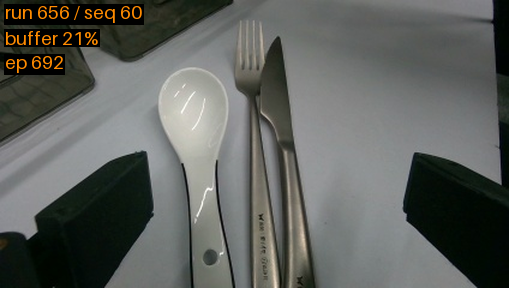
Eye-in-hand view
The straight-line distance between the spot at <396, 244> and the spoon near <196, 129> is 12.2 centimetres.
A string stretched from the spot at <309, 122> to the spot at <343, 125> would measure 2.4 centimetres.
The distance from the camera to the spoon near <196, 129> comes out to 15.1 centimetres.
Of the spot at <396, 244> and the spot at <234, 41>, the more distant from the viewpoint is the spot at <234, 41>.
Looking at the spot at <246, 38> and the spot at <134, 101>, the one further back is the spot at <246, 38>.
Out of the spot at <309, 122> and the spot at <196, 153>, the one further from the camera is the spot at <309, 122>.
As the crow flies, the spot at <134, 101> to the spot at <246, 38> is 11.7 centimetres.
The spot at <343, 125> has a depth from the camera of 17.8 centimetres.
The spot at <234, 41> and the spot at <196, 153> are 13.8 centimetres apart.
